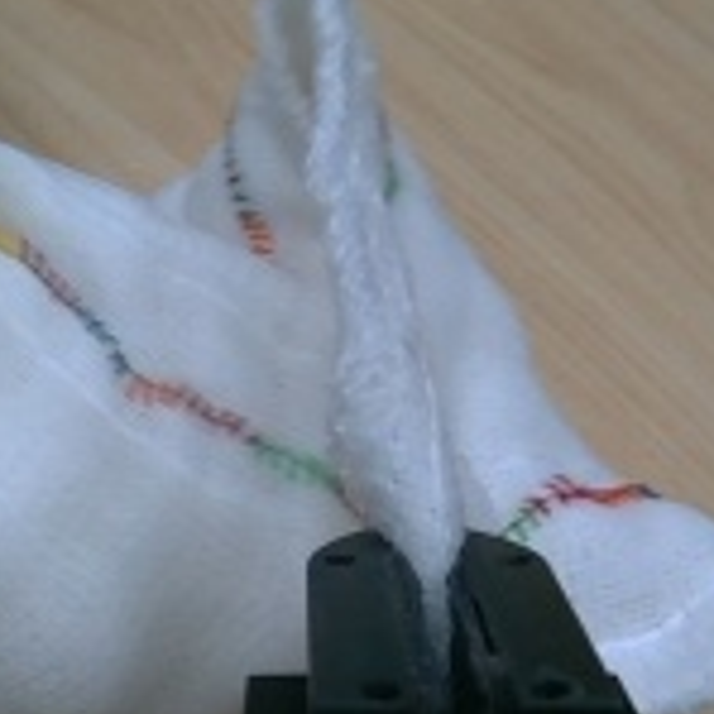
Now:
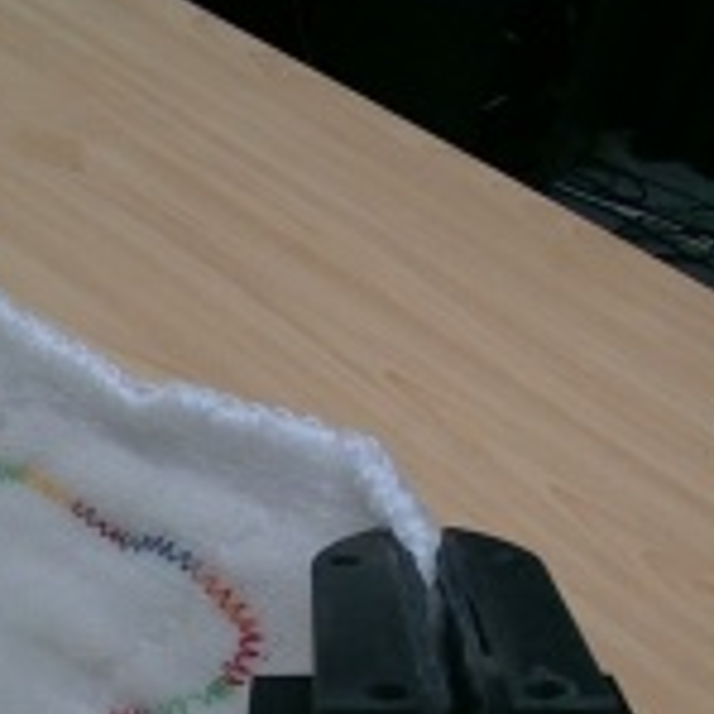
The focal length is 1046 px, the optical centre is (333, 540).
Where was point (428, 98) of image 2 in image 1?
out of view
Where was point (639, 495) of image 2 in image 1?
out of view
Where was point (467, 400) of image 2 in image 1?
out of view
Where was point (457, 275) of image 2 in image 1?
out of view
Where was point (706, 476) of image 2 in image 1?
out of view
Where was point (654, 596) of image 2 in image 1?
out of view
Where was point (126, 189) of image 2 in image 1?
out of view
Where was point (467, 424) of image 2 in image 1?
out of view
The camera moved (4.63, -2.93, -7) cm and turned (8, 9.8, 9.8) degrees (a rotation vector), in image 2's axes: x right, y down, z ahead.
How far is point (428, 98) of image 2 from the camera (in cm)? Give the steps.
In image 1: out of view, so can't triangulate
Depth by eye ≈ 173.8 cm
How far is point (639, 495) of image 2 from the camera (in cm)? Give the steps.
In image 1: out of view, so can't triangulate
Depth by eye ≈ 36.8 cm
